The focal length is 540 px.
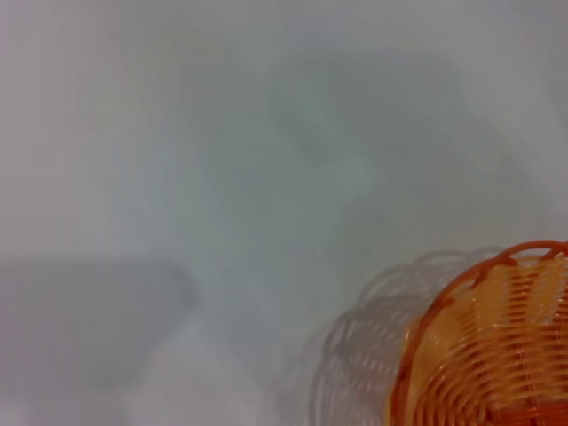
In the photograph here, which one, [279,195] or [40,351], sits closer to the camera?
[40,351]

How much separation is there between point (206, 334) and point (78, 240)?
6.3cm

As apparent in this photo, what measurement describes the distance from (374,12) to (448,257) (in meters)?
0.143

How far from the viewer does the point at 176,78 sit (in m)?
0.256

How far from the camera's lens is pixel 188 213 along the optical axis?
0.769ft

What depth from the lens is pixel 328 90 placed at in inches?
10.94

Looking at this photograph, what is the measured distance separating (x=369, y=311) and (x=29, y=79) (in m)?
0.180

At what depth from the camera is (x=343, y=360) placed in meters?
0.229

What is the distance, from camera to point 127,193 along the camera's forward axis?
23.0cm

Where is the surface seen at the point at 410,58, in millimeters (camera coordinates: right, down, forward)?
(73, -87, 300)

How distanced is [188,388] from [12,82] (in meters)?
0.149

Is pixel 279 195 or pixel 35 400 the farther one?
pixel 279 195

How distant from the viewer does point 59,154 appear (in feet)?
0.749

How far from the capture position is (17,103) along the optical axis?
0.232m

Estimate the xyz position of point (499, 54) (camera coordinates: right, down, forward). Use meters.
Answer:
(0.129, -0.094, 0.319)

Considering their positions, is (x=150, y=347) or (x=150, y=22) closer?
(x=150, y=347)

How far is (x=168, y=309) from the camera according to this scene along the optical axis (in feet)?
0.714

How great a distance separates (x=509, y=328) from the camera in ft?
0.775

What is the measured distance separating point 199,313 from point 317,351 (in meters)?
0.052

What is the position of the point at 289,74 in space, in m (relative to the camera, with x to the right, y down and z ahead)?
(0.006, -0.071, 0.275)

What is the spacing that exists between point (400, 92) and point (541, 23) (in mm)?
121
